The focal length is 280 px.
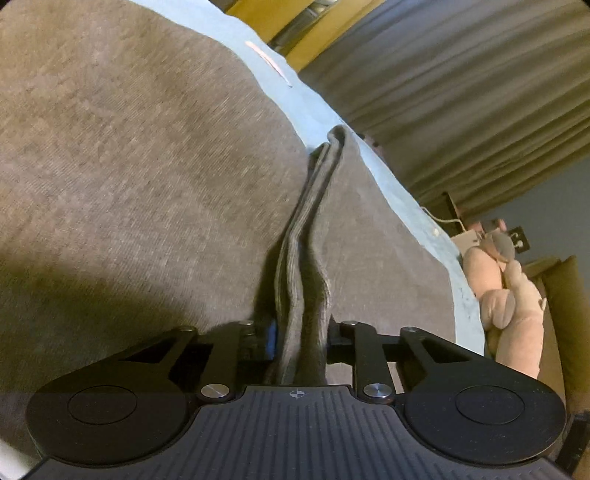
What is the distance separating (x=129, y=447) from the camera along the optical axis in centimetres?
3.6

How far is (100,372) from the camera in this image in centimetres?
5.7

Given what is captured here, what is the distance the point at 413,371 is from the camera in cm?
7.4

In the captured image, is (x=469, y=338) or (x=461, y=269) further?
(x=461, y=269)

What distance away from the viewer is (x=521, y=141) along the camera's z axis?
103.6cm

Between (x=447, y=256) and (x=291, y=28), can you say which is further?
(x=291, y=28)

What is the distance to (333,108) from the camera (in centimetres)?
108.0

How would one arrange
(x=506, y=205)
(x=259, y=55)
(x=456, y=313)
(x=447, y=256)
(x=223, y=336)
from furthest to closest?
(x=506, y=205) → (x=447, y=256) → (x=456, y=313) → (x=259, y=55) → (x=223, y=336)

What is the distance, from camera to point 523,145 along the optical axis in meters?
1.043

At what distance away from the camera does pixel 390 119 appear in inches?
43.98

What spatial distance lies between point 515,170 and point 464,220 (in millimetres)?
457

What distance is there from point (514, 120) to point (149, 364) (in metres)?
1.619

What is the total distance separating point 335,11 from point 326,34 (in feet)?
0.329

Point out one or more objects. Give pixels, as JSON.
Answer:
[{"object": "pants", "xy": [148, 166]}]

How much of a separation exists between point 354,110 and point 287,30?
45.7 cm

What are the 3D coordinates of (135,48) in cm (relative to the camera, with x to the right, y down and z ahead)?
(-8.7, -10.6, 9.9)

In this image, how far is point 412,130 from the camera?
1.153 m

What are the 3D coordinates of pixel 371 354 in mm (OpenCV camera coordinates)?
(23, 34, 80)
